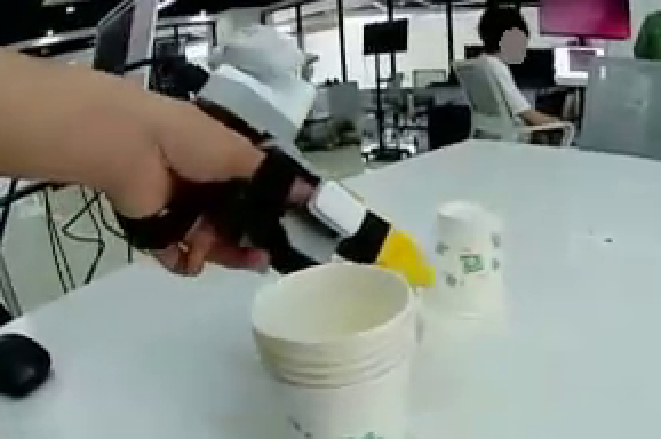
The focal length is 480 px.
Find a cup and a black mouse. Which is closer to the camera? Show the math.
Cup: at (335, 360), depth: about 18.6 cm
Black mouse: at (14, 360), depth: about 32.1 cm
Depths: 18.6 < 32.1
Closer: cup
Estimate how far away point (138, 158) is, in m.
0.202
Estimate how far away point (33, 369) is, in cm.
32.3
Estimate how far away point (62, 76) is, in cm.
16.6
